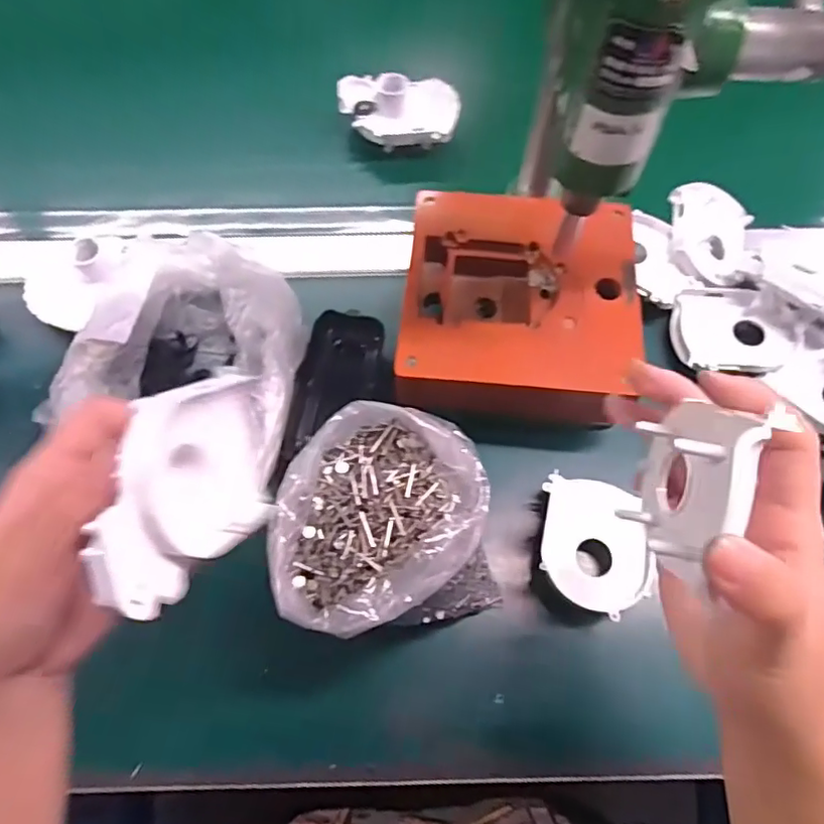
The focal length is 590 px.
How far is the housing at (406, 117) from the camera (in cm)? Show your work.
Opposite edges: (338, 110), (461, 103)
Real size ≈ 10.7 cm
Size in the image = √((461 − 338)² + (110 − 103)²) = 123 px
Distance from the camera = focal length × real size / size in the image = 590 × 10.7 / 123 = 51.3 cm
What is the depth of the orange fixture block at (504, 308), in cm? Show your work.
Opposite edges: (400, 308), (641, 308)
Real size ≈ 16.5 cm
Size in the image = 641 − 400 = 241 px
Distance from the camera = focal length × real size / size in the image = 590 × 16.5 / 241 = 40.4 cm
